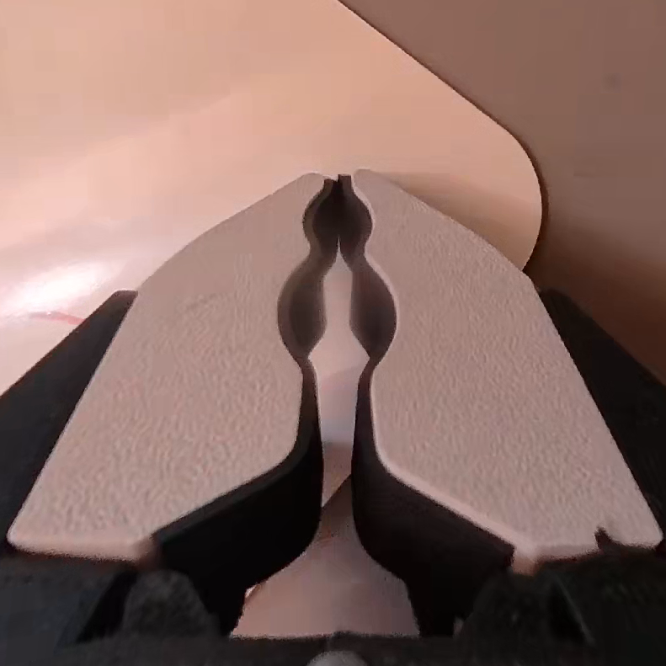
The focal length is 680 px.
**Estimate the distance between the camera and the point at [297, 66].**
14.4 cm from the camera.

**So which is further, the point at [424, 227] or the point at [588, 220]?**
Probably the point at [588, 220].

**What's the camera's distance to the point at [598, 219]?**
Close to 13.9 cm.

**what's the real distance the point at [424, 227] to the point at [297, 66]**
Best guess: 6.0 cm.

